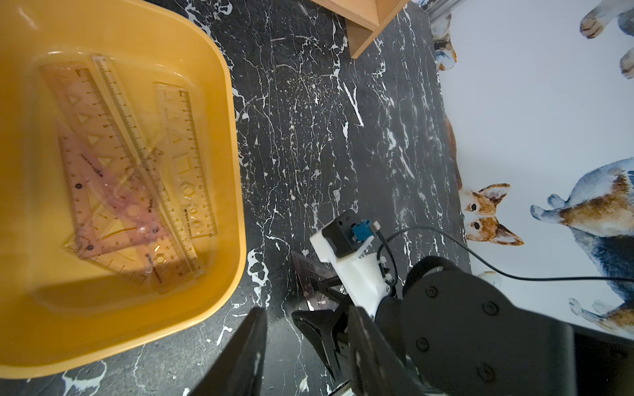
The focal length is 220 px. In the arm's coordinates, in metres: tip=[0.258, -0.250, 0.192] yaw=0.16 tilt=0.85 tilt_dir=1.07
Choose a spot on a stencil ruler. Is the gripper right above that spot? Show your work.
Stencil ruler: pixel (186, 167)
Spot straight below the gripper: (230, 275)
Offset right in the picture ≈ -0.037 m
Offset up in the picture ≈ 0.099 m
Picture right, in the arm's axes = (cos(yaw), sin(yaw)) = (cos(0.16), sin(0.16)) = (0.987, 0.159)
Picture up, in the arm's axes = (-sin(yaw), cos(yaw)) = (-0.159, 0.987)
Move = offset right × picture right + offset up × picture up = -0.037 × (0.987, 0.159) + 0.099 × (-0.159, 0.987) = (-0.052, 0.092) m
Goal = tip + move = (0.258, -0.250) + (-0.052, 0.092) = (0.206, -0.158) m
Distance to move = √((-0.052)² + 0.092²) = 0.106 m
Lined up (within 0.02 m)? 0.106 ≥ 0.02, so no
